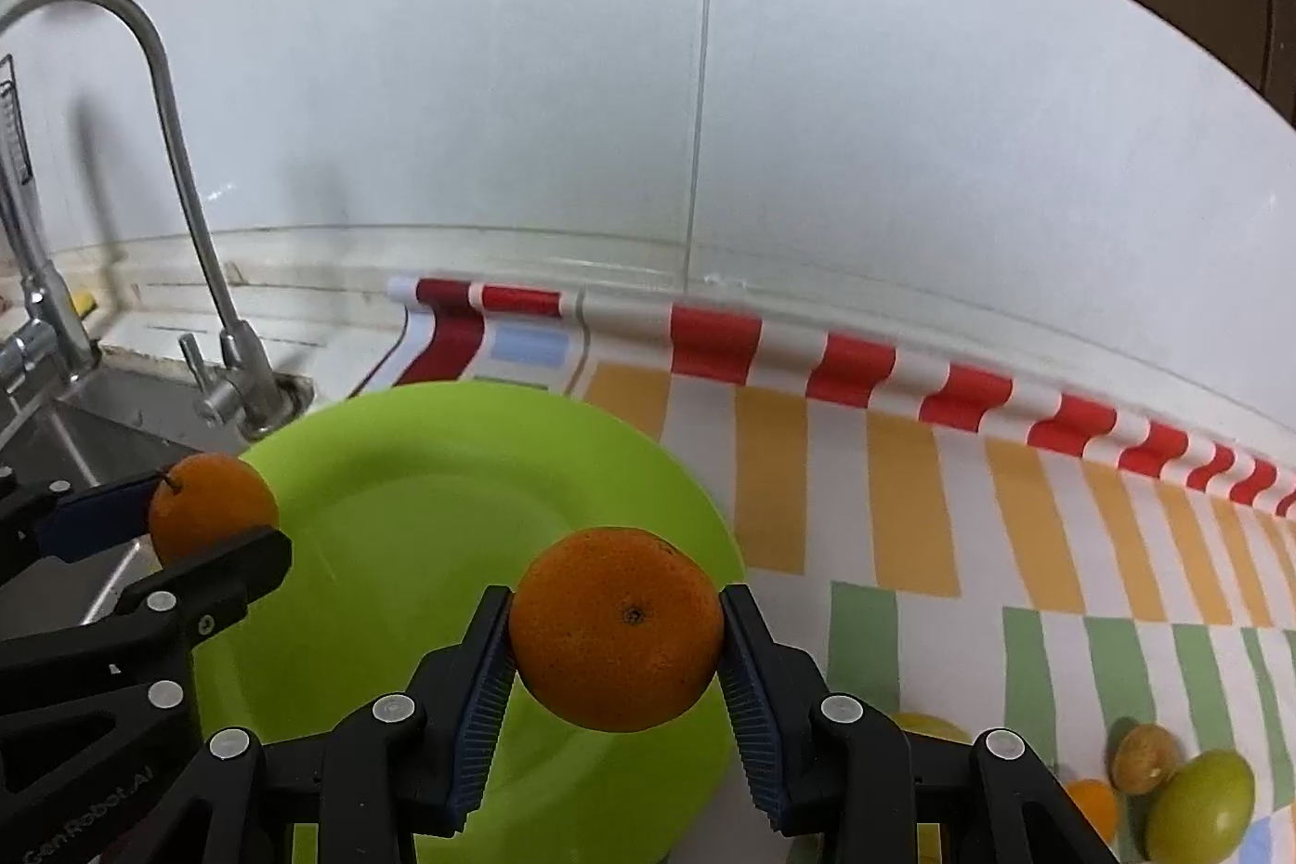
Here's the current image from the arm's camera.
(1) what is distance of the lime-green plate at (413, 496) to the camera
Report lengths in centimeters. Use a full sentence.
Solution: The lime-green plate at (413, 496) is at a depth of 21.9 centimeters.
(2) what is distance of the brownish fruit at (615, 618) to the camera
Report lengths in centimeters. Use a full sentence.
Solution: The brownish fruit at (615, 618) is at a depth of 9.3 centimeters.
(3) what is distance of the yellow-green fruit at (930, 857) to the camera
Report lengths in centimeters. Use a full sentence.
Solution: The yellow-green fruit at (930, 857) is at a depth of 12.0 centimeters.
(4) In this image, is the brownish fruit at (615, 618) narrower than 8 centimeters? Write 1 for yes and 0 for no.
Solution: 1
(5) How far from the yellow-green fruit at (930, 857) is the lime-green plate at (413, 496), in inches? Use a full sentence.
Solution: The 3D distance between the lime-green plate at (413, 496) and the yellow-green fruit at (930, 857) comes to 8.9 inches.
